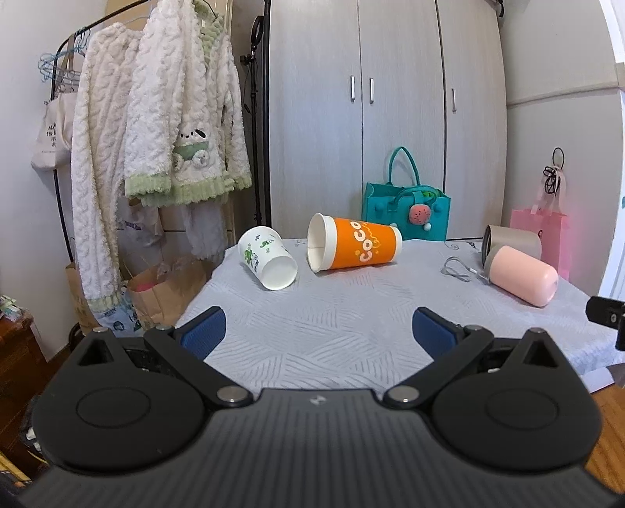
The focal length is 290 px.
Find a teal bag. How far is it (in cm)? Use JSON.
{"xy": [406, 211], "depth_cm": 91.8}
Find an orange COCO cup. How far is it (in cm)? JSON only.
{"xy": [353, 242], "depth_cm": 41.7}
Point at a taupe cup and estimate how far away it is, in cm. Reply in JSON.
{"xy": [512, 240], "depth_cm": 40.6}
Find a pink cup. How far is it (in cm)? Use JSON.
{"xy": [522, 279], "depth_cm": 32.9}
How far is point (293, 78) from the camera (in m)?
0.94
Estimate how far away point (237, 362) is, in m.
0.24
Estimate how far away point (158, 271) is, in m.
1.02
